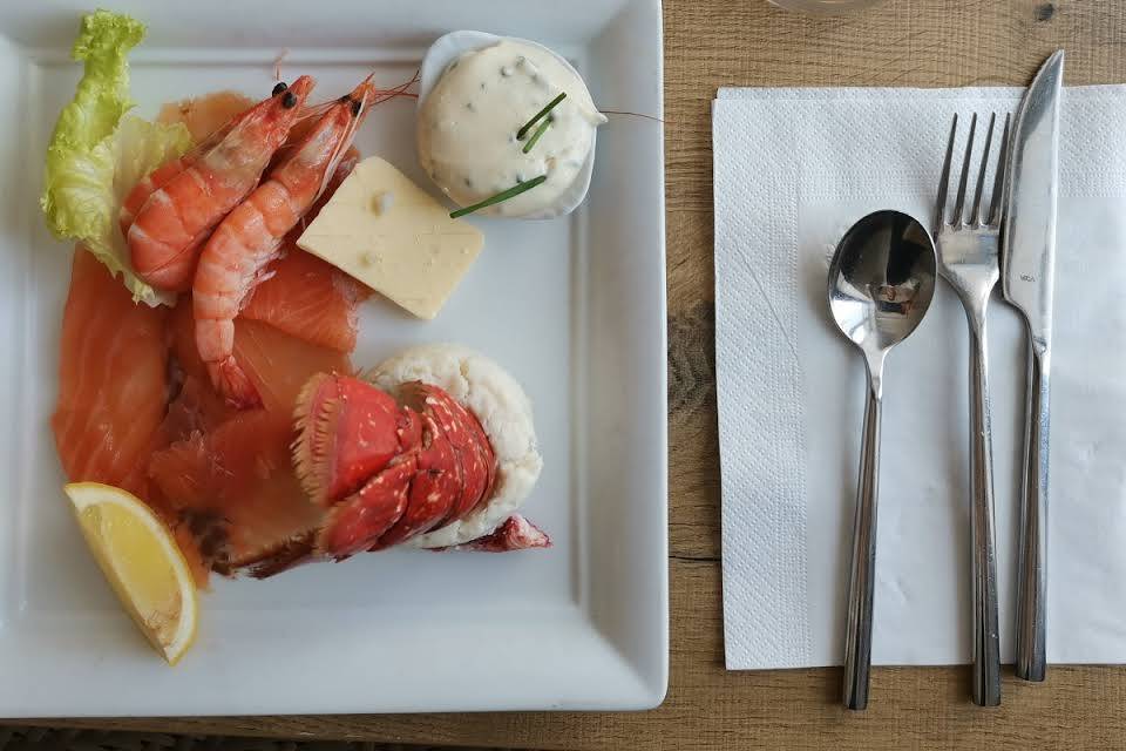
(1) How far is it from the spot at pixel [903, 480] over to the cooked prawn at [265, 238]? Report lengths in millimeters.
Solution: About 235 mm, straight-line.
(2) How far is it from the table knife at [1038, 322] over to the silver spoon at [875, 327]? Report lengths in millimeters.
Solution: About 57 mm, straight-line.
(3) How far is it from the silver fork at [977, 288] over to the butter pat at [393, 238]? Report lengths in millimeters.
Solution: About 201 mm, straight-line.
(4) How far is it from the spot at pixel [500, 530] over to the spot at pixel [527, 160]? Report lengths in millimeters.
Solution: About 124 mm, straight-line.
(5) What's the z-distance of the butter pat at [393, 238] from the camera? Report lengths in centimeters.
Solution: Roughly 36.4 cm.
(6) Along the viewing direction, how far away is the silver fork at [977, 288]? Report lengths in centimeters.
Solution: Its depth is about 37.0 cm.
